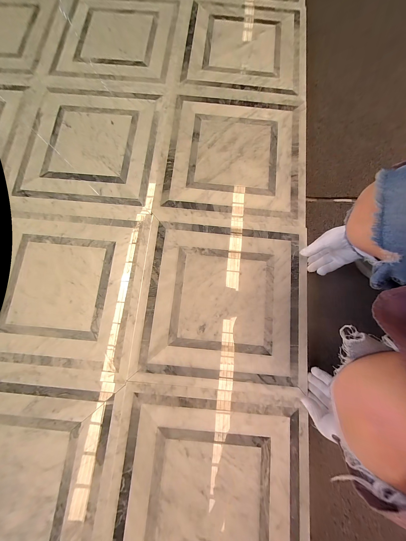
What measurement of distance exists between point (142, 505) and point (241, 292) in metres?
0.468

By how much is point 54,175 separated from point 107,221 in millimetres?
213

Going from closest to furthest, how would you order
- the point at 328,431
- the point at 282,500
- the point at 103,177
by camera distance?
the point at 328,431 → the point at 282,500 → the point at 103,177

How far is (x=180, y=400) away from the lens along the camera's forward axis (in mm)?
400

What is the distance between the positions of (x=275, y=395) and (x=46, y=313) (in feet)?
1.823

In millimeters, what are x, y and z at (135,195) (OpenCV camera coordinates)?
(-180, -199, 488)

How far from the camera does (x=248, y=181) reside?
1.629 ft

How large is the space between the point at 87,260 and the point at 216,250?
323 millimetres

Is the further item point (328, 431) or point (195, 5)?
point (195, 5)

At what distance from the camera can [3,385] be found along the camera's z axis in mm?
404

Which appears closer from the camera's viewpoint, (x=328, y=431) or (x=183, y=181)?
(x=328, y=431)

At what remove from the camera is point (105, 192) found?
493 millimetres

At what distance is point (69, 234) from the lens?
0.471 m

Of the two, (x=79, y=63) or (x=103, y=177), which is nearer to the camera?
(x=103, y=177)

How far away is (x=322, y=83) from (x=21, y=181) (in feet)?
3.028

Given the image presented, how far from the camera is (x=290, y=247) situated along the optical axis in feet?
1.521

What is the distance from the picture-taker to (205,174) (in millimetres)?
499

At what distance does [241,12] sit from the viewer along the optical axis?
605 millimetres

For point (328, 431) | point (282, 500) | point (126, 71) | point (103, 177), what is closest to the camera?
point (328, 431)

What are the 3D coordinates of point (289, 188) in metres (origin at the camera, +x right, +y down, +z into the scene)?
(0.231, -0.219, 0.490)

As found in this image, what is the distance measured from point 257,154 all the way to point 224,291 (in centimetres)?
39.3

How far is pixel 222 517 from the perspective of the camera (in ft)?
1.180

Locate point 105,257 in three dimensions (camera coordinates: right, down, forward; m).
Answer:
(-0.244, -0.033, 0.460)
